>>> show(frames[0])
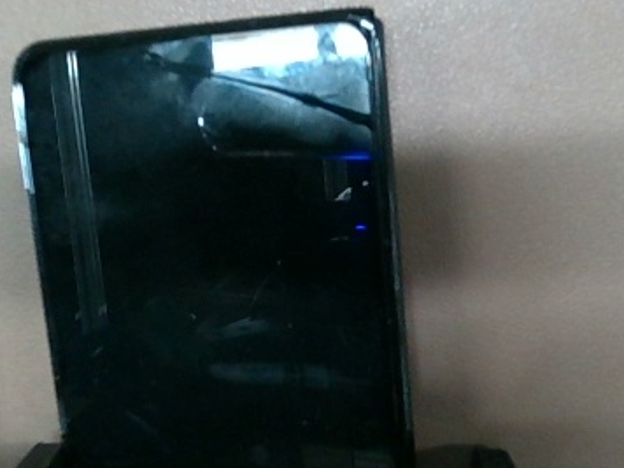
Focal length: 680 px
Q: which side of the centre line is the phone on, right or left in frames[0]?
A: Left.
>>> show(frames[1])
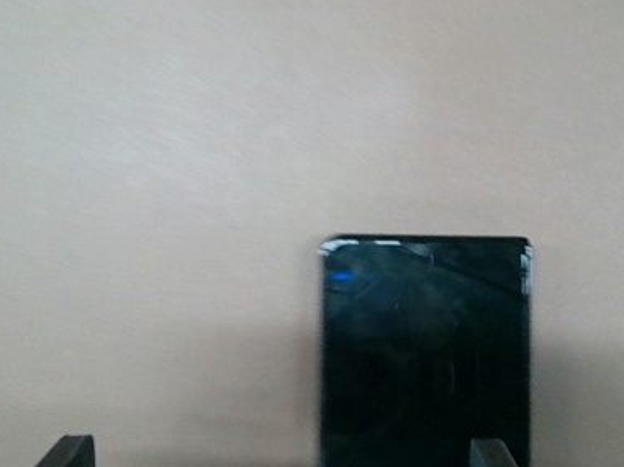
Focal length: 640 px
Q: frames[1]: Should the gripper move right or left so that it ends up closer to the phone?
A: Right.
